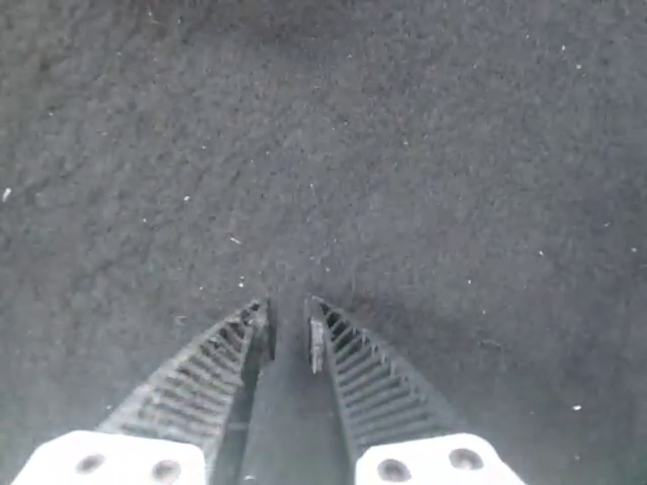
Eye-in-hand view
Query: What's the camera's distance to pixel (106, 122)?
A. 311 mm B. 155 mm
Result: B
Query: If I'm looking through this camera, how far away is pixel (451, 312)?
A. 150 mm B. 236 mm C. 373 mm
Result: A
Query: In three-dimensional space, how far apart are pixel (479, 74) and pixel (215, 203)?
A. 100 mm B. 195 mm C. 51 mm D. 381 mm
Result: A
Query: How far away from the viewer does pixel (479, 74) sit?
A. 268 mm B. 157 mm
Result: B
Query: From pixel (34, 288), how far is pixel (451, 312)?
A. 135 mm B. 72 mm C. 39 mm D. 251 mm
Result: A
Query: Tell me if pixel (91, 72) is nearer to the camera than 100 mm.
A. No B. Yes
Result: A
Query: Judging from the image, how far is pixel (507, 370) from pixel (106, 122)?
A. 110 mm B. 155 mm
Result: B
